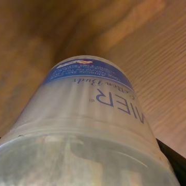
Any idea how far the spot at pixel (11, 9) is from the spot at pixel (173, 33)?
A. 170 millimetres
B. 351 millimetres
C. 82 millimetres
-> A
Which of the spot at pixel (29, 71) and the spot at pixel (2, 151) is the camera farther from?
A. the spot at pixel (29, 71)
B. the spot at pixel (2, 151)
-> A
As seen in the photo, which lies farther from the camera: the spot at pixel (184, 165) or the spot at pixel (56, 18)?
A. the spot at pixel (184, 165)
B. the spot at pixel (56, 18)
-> B
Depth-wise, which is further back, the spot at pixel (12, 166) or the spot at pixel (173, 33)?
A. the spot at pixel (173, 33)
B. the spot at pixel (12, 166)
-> A
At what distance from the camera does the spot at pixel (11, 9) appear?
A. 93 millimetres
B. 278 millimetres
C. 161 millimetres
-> C
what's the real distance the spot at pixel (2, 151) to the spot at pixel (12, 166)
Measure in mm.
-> 7 millimetres
